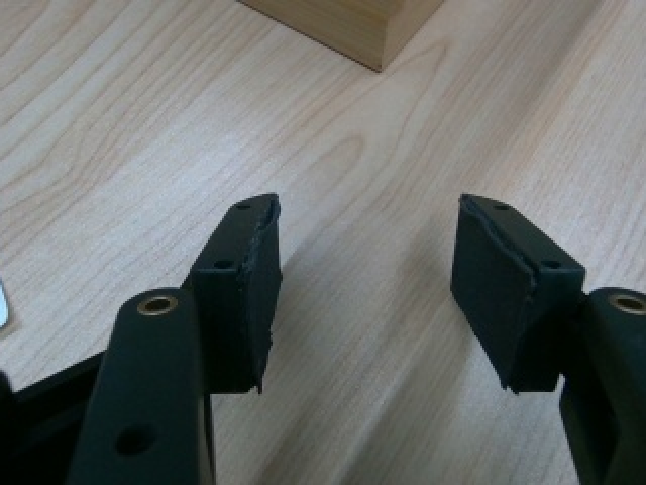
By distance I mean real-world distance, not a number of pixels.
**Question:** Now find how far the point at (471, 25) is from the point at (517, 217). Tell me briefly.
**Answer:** Close to 9.4 centimeters.

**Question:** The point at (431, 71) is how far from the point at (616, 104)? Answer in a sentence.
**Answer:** I'd say 5.9 centimeters.

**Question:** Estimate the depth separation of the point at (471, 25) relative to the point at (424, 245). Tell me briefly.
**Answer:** Just about 3.3 centimeters.

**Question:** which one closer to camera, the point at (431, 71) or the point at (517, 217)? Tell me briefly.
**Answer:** The point at (517, 217), by the look of it.

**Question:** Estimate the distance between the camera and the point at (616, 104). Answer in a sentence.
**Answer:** The depth is 13.2 centimeters.

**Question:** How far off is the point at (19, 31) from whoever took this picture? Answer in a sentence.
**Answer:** That's 14.4 centimeters.

